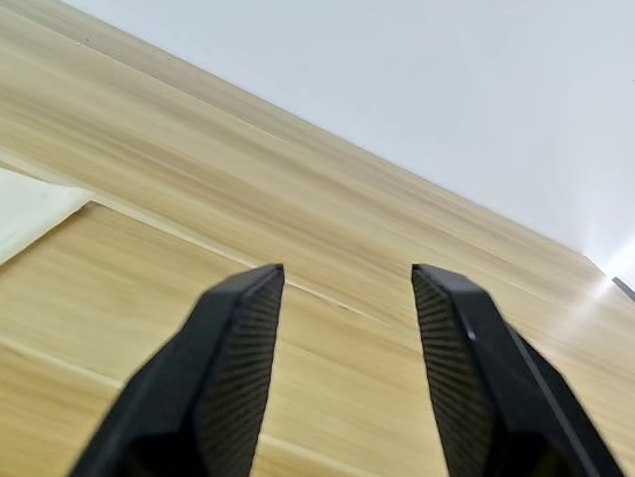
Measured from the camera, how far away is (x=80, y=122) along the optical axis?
0.318 meters

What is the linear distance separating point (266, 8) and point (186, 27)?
0.121 metres

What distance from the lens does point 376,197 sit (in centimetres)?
47.9

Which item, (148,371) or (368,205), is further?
(368,205)

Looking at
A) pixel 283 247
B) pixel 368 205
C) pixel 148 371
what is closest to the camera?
pixel 148 371

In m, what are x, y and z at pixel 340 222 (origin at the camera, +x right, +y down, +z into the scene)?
(0.025, -0.016, 0.373)

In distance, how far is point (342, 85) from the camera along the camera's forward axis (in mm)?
532

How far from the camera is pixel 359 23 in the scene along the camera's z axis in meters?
0.495

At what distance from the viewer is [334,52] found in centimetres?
51.4

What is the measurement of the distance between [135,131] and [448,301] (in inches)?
14.30

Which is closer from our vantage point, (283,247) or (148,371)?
(148,371)

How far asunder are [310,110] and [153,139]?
10.71 inches

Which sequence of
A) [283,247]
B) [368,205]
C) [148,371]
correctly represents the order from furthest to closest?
[368,205] > [283,247] > [148,371]

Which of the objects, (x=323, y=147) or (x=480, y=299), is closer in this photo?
(x=480, y=299)

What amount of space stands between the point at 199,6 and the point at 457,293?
0.579m

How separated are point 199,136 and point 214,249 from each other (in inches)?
7.70

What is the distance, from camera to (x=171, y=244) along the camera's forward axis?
0.790 ft

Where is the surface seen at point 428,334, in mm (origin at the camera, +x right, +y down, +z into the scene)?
(27, 23, 84)

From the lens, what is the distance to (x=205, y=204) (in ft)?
0.977

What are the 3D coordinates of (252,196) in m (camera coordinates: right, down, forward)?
(-0.063, -0.041, 0.343)

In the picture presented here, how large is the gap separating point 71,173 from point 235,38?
358 mm

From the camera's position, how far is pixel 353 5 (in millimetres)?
485

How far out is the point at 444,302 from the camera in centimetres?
7.3
